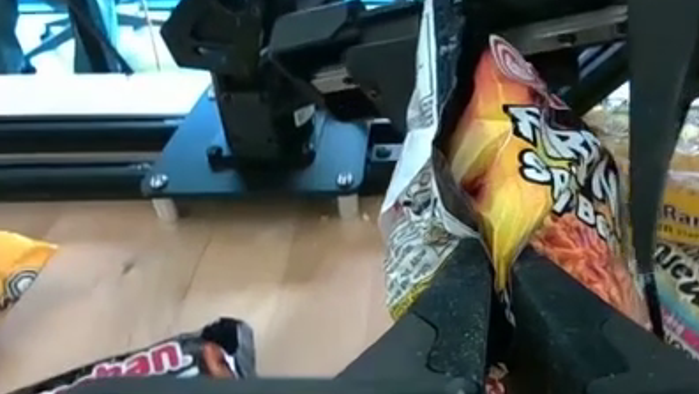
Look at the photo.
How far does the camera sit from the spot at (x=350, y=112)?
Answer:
roughly 23.9 centimetres
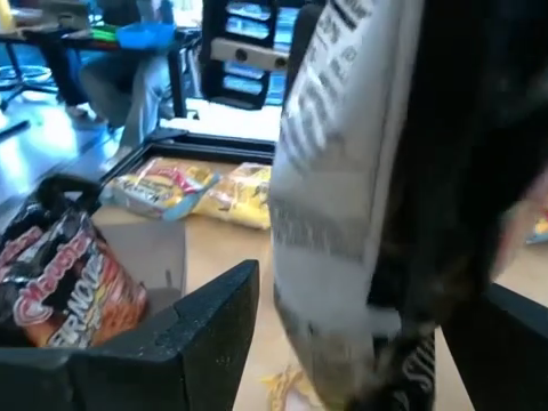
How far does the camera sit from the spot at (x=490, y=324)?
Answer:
roughly 7.3 centimetres
